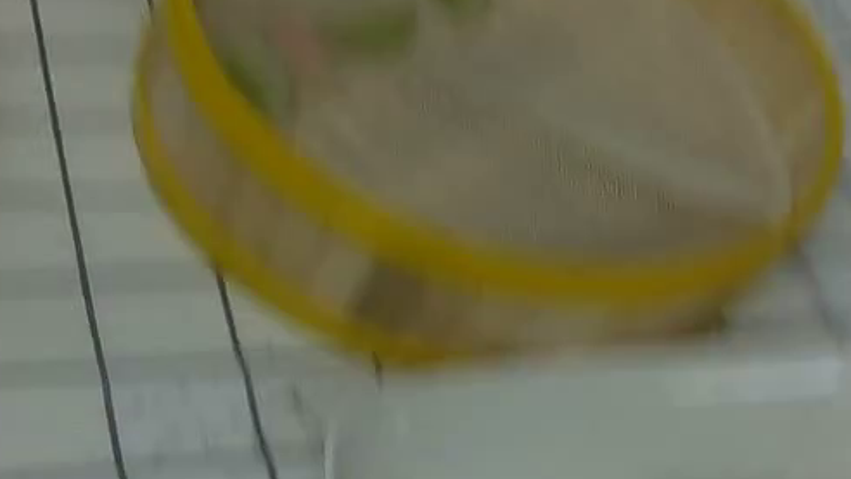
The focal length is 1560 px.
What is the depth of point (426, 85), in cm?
59.8
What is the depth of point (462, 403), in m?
0.510
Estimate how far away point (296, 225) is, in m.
0.499
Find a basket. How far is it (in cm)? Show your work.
Pixel: (493, 113)
Endpoints: (137, 92), (838, 92)
Apparent span = 838 - 137 = 701 px
True span ≈ 26.5 cm
Distance = focal length × true span / apparent span = 1560 × 26.5 / 701 = 59.0 cm
